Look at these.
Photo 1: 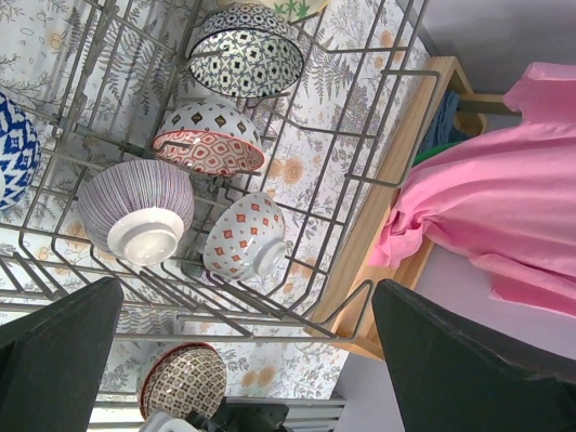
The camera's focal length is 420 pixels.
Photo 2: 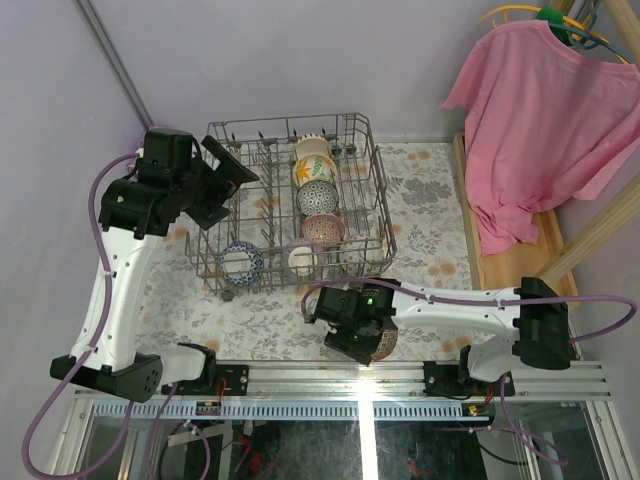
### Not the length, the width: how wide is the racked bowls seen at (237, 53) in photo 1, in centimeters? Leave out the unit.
10.9

